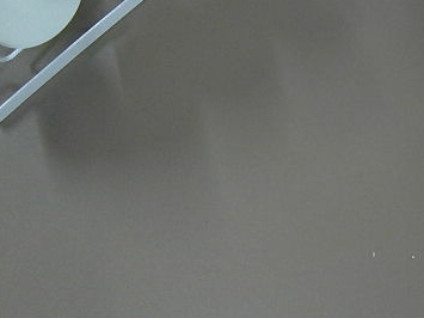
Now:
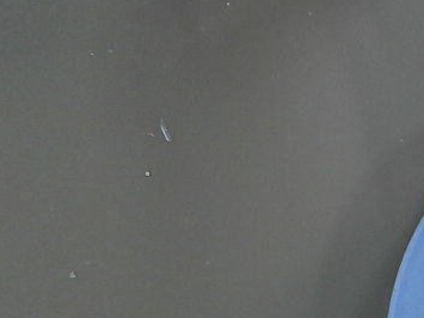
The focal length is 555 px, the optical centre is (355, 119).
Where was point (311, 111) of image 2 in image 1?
out of view
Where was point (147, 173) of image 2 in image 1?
out of view
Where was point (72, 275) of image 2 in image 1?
out of view
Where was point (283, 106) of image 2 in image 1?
out of view
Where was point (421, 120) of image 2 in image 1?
out of view
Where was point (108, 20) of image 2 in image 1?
out of view
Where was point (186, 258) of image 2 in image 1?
out of view
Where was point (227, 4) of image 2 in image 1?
out of view
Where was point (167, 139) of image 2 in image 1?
out of view
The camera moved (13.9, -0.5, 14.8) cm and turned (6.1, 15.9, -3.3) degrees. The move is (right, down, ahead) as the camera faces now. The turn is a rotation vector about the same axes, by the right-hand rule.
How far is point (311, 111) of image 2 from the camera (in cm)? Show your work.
In image 1: out of view, so can't triangulate
Estimated depth ≈ 27.7 cm
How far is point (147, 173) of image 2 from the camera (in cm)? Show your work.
In image 1: out of view, so can't triangulate
Estimated depth ≈ 25.6 cm
